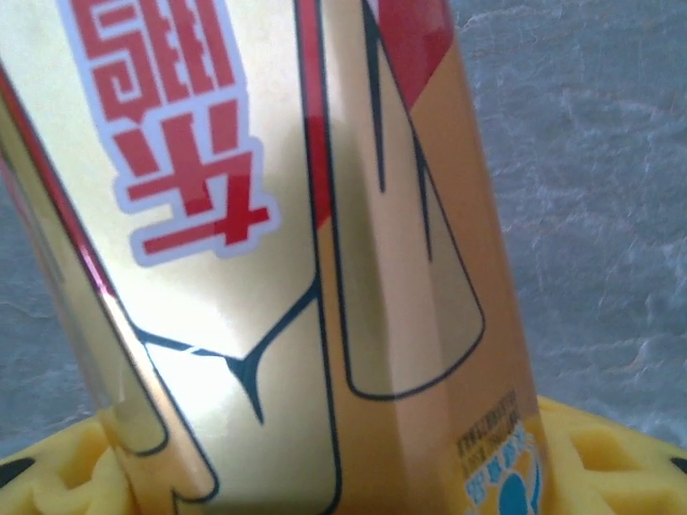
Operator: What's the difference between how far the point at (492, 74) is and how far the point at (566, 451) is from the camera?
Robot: Roughly 7.2 inches.
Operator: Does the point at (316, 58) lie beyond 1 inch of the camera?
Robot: Yes.
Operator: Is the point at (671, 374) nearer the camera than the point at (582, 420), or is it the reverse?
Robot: The point at (582, 420).
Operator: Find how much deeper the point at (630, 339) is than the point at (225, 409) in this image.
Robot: Roughly 4.8 inches.
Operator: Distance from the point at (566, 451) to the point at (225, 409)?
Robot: Roughly 2.0 inches.
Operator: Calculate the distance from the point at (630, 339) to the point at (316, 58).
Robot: Roughly 7.3 inches.
